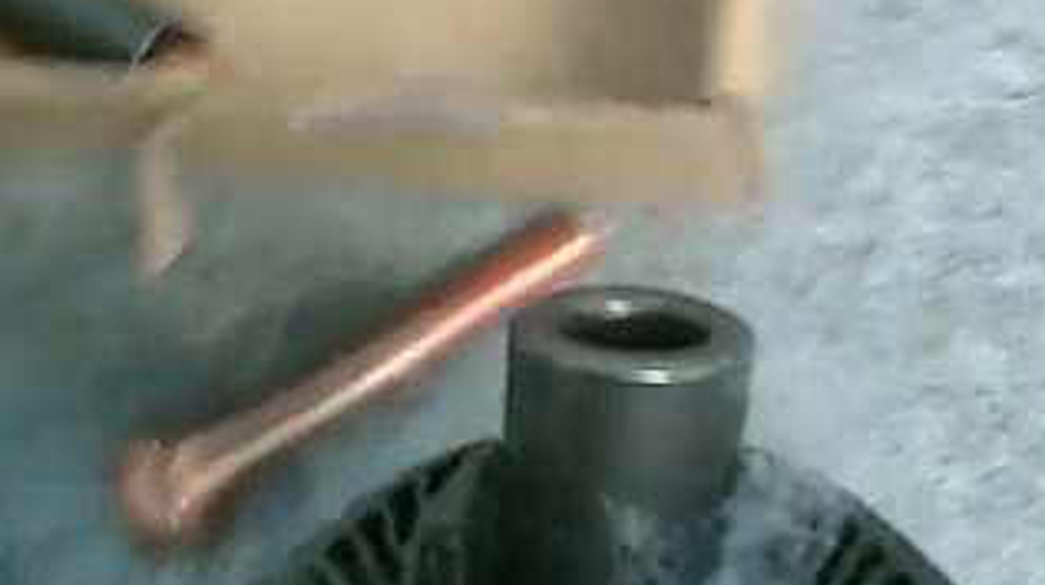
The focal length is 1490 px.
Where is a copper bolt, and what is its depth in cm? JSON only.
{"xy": [176, 484], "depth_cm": 20.4}
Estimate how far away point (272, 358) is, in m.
0.222
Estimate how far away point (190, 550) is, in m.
0.212
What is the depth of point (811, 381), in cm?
21.4
